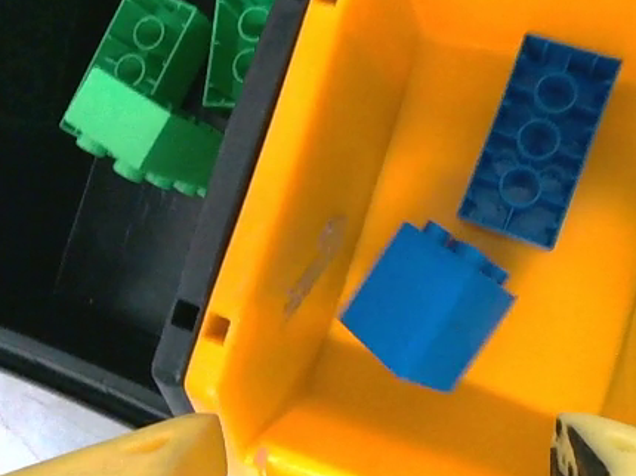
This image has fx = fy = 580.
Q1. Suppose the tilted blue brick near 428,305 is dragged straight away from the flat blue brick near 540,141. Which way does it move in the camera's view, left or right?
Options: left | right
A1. left

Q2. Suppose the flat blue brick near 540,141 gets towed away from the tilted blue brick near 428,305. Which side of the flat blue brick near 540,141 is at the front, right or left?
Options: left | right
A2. right

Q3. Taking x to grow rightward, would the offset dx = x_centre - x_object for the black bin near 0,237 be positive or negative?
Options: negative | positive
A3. positive

